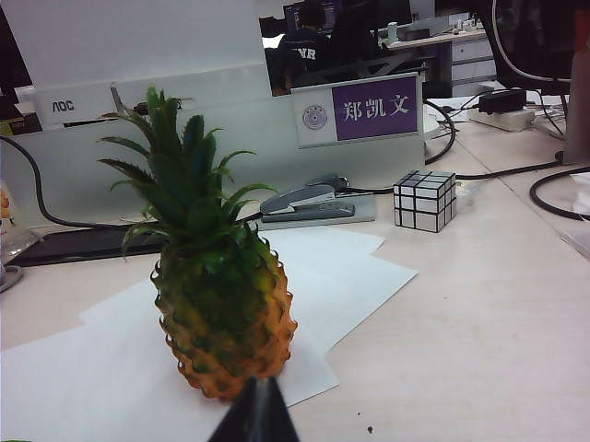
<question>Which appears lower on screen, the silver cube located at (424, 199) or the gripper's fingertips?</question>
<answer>The gripper's fingertips</answer>
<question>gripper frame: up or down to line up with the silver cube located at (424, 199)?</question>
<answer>Down</answer>
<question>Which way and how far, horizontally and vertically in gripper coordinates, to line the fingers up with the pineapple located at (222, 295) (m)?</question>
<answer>0.045m left, 0.103m down</answer>
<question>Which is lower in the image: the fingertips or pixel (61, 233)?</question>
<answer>The fingertips</answer>
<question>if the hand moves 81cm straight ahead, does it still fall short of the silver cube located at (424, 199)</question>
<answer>No</answer>
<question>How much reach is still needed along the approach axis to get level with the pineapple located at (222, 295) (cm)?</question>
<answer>14.4cm</answer>
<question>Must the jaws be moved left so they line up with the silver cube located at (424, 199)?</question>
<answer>No</answer>
